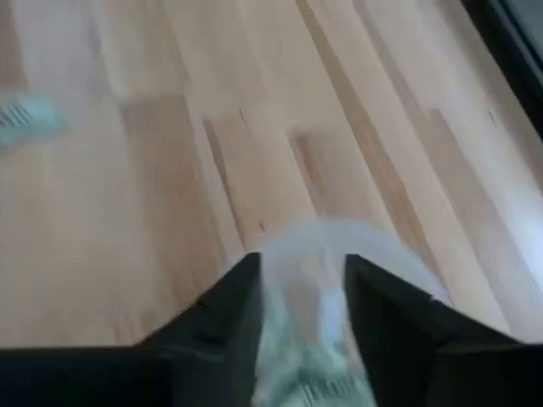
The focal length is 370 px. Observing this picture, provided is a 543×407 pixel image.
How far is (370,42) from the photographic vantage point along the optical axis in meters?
0.26

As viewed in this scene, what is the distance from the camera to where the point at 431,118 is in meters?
0.25

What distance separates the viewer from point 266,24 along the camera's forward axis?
0.822ft

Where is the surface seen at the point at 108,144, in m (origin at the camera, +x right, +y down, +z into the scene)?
(-0.090, -0.033, 0.202)

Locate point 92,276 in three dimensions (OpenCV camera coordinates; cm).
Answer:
(-8.7, 3.5, 17.7)

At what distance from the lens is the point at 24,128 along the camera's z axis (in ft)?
0.64

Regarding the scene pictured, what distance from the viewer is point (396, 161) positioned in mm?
232

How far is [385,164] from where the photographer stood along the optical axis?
0.23 m

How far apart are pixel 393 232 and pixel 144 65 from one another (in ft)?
0.59

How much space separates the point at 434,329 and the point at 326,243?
0.471 ft

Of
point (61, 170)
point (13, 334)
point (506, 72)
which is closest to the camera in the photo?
point (13, 334)

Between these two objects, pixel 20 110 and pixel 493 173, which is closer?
pixel 20 110

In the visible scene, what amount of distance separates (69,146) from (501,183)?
10.48 inches

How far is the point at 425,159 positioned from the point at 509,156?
0.07 meters

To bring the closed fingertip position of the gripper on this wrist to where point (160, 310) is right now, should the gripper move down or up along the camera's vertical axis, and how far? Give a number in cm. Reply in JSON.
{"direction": "down", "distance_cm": 3.3}

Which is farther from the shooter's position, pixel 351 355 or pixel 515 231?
pixel 515 231

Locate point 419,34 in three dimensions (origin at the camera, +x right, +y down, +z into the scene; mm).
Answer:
(111, -127, 274)

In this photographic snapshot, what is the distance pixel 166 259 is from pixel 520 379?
167mm

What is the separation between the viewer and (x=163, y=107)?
215mm

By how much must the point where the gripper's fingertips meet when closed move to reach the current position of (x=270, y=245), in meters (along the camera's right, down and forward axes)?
(-0.011, 0.004, 0.090)

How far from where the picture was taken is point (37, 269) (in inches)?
6.84

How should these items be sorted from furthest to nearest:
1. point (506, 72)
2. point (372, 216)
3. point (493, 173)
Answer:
1. point (506, 72)
2. point (493, 173)
3. point (372, 216)

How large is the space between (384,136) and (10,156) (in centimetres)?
21.4

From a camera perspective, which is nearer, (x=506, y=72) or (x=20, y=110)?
(x=20, y=110)

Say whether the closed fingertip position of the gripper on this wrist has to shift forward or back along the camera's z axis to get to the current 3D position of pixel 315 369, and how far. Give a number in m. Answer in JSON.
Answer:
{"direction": "forward", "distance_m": 0.066}

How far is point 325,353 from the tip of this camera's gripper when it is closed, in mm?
90

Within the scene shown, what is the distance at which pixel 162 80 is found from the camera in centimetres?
22.1
